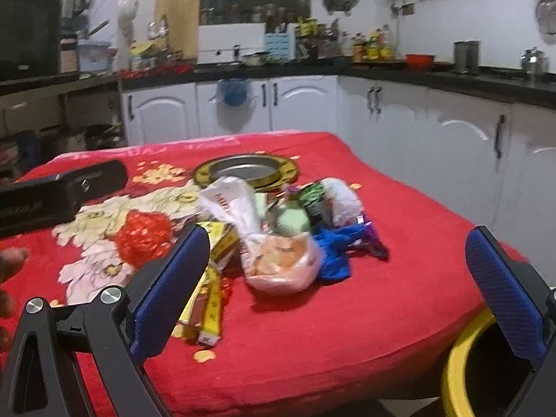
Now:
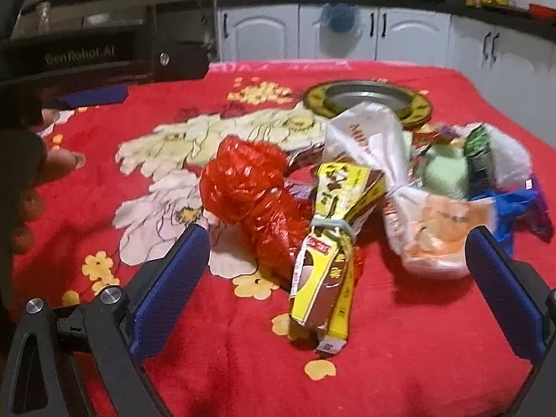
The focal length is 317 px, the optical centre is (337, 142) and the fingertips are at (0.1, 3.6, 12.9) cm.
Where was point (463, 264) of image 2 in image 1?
[292, 279]
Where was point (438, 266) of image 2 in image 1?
[271, 281]
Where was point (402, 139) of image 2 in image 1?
[254, 200]
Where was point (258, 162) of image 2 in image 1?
[151, 225]
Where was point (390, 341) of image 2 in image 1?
[251, 336]
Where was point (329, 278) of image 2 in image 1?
[200, 294]
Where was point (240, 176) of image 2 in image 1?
[140, 235]
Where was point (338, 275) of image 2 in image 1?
[205, 292]
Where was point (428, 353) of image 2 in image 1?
[278, 342]
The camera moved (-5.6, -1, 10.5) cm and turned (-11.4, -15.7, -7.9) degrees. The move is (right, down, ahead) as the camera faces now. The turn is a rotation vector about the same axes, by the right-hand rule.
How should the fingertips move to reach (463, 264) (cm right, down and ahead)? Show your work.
In image 1: (292, 279)
Lens distortion: too large to triangulate
Depth ≈ 17.4 cm
Right of the camera ≈ 7.7 cm
Down from the camera ≈ 7.5 cm
From the fingertips = (right, down, depth) − fingertips = (7.7, 7.5, 17.4) − (0.1, 3.6, 12.9) = (7.6, 3.9, 4.5) cm
Is that point where the fingertips would close? no
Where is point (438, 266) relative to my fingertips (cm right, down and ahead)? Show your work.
In image 1: (271, 281)
Lens distortion: too large to triangulate
Depth ≈ 17.4 cm
Right of the camera ≈ 6.1 cm
Down from the camera ≈ 7.5 cm
From the fingertips = (right, down, depth) − fingertips = (6.1, 7.5, 17.4) − (0.1, 3.6, 12.9) = (6.0, 3.9, 4.5) cm
Is that point where the fingertips would close? no
